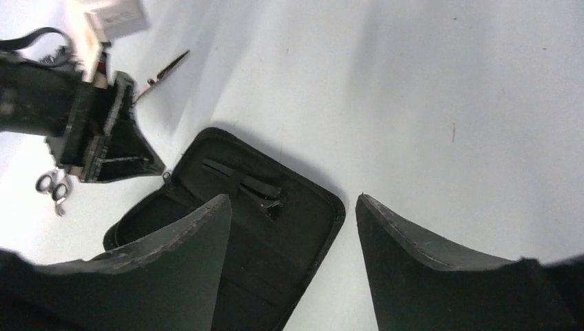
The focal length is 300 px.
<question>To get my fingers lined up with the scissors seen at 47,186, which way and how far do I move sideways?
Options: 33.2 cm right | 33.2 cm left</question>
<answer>33.2 cm left</answer>
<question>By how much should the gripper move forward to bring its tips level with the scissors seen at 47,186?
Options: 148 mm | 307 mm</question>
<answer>148 mm</answer>
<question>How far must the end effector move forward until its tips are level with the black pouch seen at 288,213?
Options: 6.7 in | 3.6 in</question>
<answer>3.6 in</answer>
